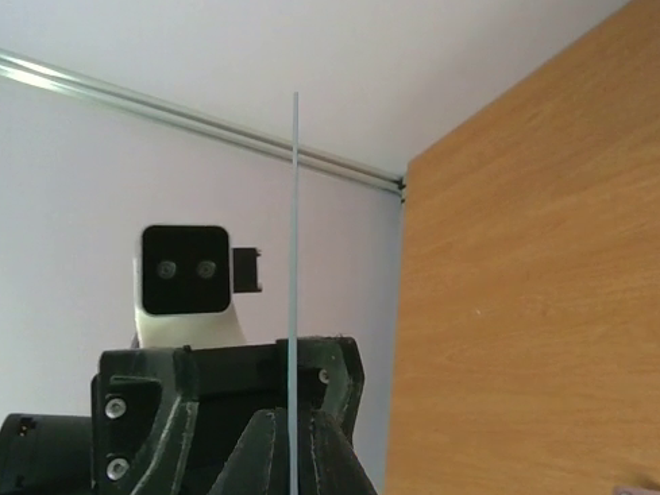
1. Need depth of the spot at pixel 590,154 from the camera. Use millimeters. A rough figure will do. Write numbers in words.
five hundred ninety-one millimetres
2. Need depth of the spot at pixel 535,167 from the camera. Use millimeters. A rough figure will do. Write numbers in words.
six hundred sixty-four millimetres
3. Need depth of the spot at pixel 339,480 from the camera. Use millimeters. A rough figure will do. Write numbers in words.
sixty-seven millimetres
4. Need depth of the spot at pixel 309,177 from the camera. Use millimeters. A rough figure will do. Write numbers in words.
nine hundred fifty-eight millimetres
5. Need depth of the spot at pixel 53,231 from the camera. Use millimeters. A rough figure will do. Write numbers in words.
seven hundred forty-three millimetres
